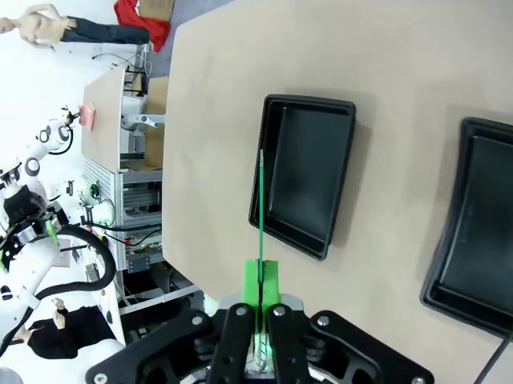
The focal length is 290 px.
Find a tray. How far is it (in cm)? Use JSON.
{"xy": [307, 131], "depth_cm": 36.7}
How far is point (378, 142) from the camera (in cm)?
30.1
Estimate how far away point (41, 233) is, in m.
0.360
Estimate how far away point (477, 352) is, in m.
0.220
